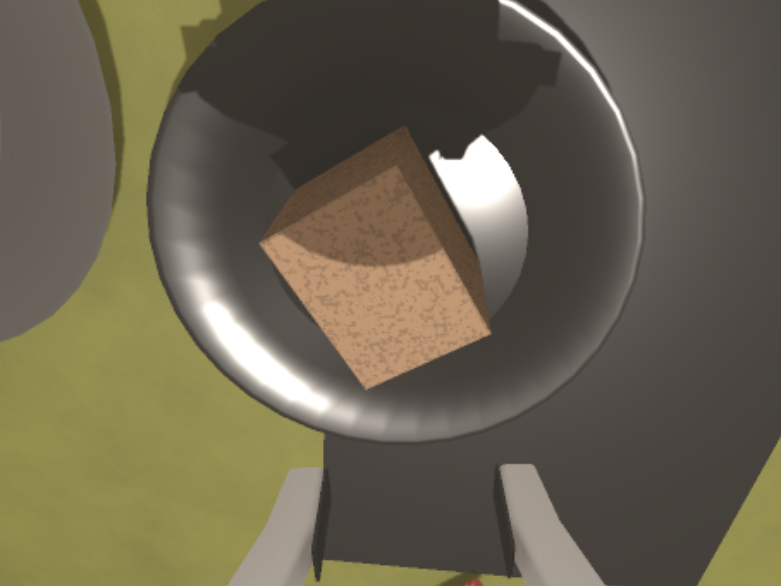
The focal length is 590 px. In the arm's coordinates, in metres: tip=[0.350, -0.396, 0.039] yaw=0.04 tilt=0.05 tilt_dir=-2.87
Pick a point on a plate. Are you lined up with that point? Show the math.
Plate: at (485, 152)
Spot straight below the gripper: (420, 298)
Error right in the image: about 0.025 m
Error up in the image: about 0.034 m
Image right, in the arm's axes = (cos(yaw), sin(yaw)) = (cos(0.04), sin(0.04)) = (0.999, 0.040)
Image up, in the arm's axes = (-sin(yaw), cos(yaw)) = (-0.040, 0.999)
Move = error right * image right + error up * image up = 0.025 * (0.999, 0.040) + 0.034 * (-0.040, 0.999) = (0.024, 0.035) m
Target = tip + move = (0.350, -0.396) + (0.024, 0.035) = (0.374, -0.361) m
Length of the move = sqrt(0.024^2 + 0.035^2) = 0.042 m
Lined up (within 0.02 m)? 0.042 >= 0.02, so no
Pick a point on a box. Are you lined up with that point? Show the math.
Box: at (381, 262)
Spot straight below the gripper: (420, 298)
Error right in the image: about -0.013 m
Error up in the image: about 0.014 m
Image right, in the arm's axes = (cos(yaw), sin(yaw)) = (cos(0.04), sin(0.04)) = (0.999, 0.040)
Image up, in the arm's axes = (-sin(yaw), cos(yaw)) = (-0.040, 0.999)
Move = error right * image right + error up * image up = -0.013 * (0.999, 0.040) + 0.014 * (-0.040, 0.999) = (-0.014, 0.013) m
Target = tip + move = (0.350, -0.396) + (-0.014, 0.013) = (0.336, -0.383) m
Length of the move = sqrt((-0.014)^2 + 0.013^2) = 0.019 m
Lined up (within 0.02 m)? 0.019 < 0.02, so yes
